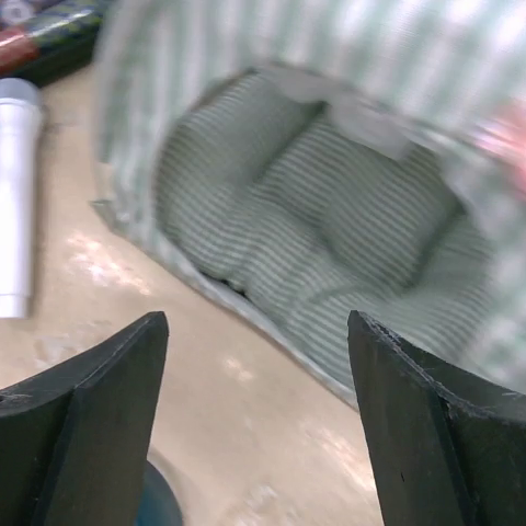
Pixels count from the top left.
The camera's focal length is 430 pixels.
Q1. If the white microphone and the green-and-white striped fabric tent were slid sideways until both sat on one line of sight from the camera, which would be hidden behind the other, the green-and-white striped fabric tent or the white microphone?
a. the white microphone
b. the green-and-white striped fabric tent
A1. a

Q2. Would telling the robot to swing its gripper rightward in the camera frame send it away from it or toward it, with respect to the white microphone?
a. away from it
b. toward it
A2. a

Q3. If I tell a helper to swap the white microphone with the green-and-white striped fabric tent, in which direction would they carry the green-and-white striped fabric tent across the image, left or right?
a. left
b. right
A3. a

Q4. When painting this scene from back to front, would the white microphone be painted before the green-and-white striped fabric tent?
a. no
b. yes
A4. b

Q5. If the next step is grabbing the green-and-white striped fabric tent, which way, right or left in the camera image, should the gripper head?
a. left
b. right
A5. b

